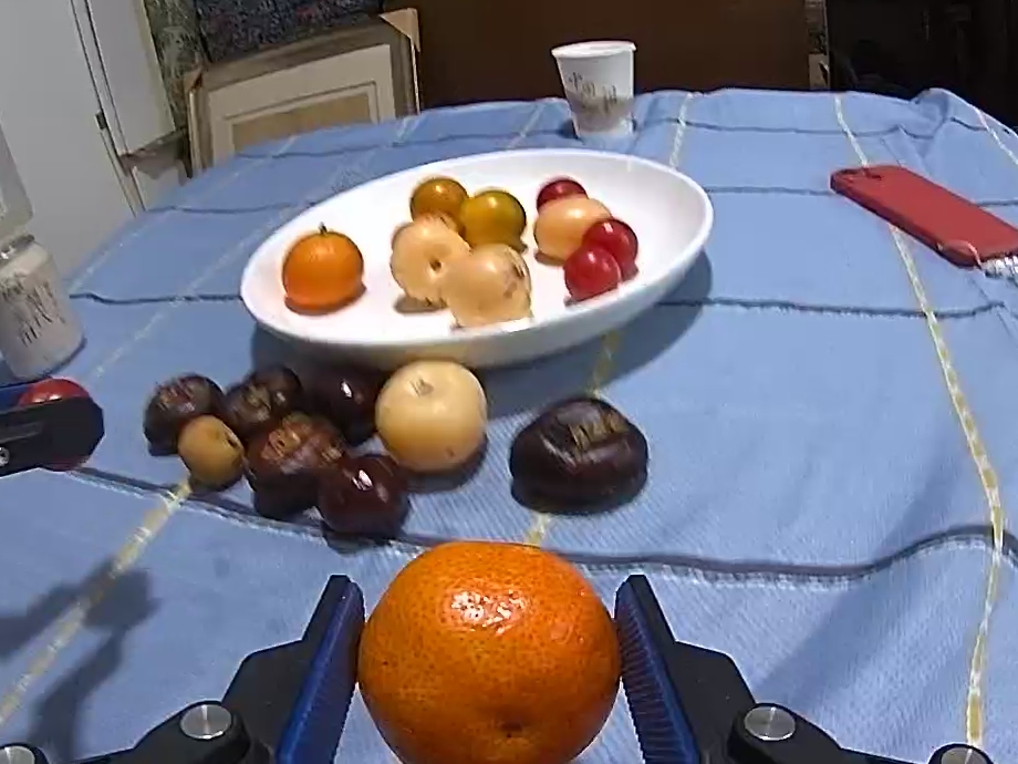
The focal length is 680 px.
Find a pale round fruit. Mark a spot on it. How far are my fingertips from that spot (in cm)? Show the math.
Where the fingertips would meet: at (497, 608), depth ~ 12.9 cm
Pale round fruit: at (434, 402), depth ~ 24.4 cm
Ahead = object depth - fingertip depth = 24.4 - 12.9 = 11.5 cm
Right of the fingertips ~ -2.2 cm
Down from the fingertips ~ -4.3 cm
Total distance = sqrt(ahead**2 + right**2 + down**2) = sqrt(11.5**2 + (-2.2)**2 + (-4.3)**2) = 12.5 cm
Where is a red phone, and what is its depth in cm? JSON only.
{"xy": [963, 233], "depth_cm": 32.9}
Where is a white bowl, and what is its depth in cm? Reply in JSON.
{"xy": [662, 203], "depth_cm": 37.2}
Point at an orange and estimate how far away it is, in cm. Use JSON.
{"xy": [489, 668], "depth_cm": 10.0}
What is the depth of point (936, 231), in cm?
33.3
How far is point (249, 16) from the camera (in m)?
1.463
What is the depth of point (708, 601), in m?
0.191
